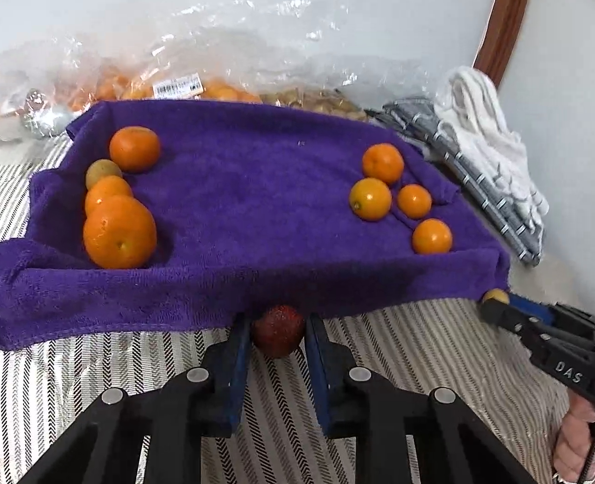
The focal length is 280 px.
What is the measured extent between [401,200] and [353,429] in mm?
209

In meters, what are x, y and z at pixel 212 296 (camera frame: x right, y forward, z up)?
(-0.035, 0.112, -0.023)

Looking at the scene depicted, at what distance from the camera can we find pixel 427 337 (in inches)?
6.50

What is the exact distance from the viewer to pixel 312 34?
305 millimetres

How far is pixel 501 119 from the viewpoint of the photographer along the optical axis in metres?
0.307

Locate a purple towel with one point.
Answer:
[245, 206]

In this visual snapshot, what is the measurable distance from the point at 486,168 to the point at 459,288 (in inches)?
8.83

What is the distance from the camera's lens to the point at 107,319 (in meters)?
0.103

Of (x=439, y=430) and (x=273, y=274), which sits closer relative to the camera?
(x=439, y=430)

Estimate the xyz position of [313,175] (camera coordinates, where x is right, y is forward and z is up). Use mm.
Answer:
(14, 247, 59)

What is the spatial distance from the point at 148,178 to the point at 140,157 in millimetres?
18

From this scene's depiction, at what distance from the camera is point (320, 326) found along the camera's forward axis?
0.354ft

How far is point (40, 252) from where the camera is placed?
0.085 metres

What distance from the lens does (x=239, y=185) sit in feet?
0.685

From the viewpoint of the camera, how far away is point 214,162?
0.222 m

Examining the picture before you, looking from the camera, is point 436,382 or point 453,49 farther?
point 453,49

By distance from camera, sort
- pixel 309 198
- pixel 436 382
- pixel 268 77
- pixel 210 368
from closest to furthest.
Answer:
pixel 210 368, pixel 436 382, pixel 309 198, pixel 268 77

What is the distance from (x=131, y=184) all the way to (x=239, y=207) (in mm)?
83

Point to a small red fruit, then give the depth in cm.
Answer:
(278, 329), 11.1 cm
